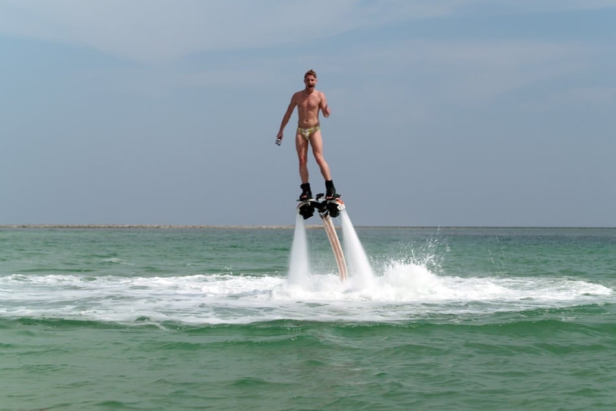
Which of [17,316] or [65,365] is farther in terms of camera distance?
[17,316]

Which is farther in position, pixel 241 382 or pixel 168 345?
pixel 168 345

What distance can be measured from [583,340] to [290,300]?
6.25m

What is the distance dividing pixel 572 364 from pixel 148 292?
33.8 ft

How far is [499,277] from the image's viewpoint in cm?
2141

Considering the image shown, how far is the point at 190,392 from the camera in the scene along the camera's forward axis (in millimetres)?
6949

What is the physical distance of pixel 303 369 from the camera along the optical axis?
26.2ft

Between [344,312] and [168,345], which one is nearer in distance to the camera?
[168,345]

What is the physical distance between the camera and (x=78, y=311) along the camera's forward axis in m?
12.6

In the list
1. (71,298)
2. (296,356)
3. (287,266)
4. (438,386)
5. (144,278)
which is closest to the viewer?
(438,386)

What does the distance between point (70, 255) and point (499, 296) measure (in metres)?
24.7

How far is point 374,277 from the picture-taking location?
16234 mm

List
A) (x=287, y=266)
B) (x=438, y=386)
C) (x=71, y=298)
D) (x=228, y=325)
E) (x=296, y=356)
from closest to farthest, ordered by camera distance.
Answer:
(x=438, y=386), (x=296, y=356), (x=228, y=325), (x=71, y=298), (x=287, y=266)

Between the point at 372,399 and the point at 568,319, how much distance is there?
20.5ft

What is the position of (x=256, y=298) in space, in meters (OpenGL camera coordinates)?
(-1.11, -2.02, -14.73)

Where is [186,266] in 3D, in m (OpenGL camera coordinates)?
(-4.72, -2.38, -26.42)

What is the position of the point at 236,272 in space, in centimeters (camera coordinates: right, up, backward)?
(-245, -228, -2309)

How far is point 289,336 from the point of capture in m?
9.99

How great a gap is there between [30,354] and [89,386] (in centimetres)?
205

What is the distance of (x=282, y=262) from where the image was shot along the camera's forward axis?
99.3ft

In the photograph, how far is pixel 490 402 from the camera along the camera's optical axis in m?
6.66

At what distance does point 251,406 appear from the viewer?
6.50m

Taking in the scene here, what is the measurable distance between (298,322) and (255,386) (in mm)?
4024
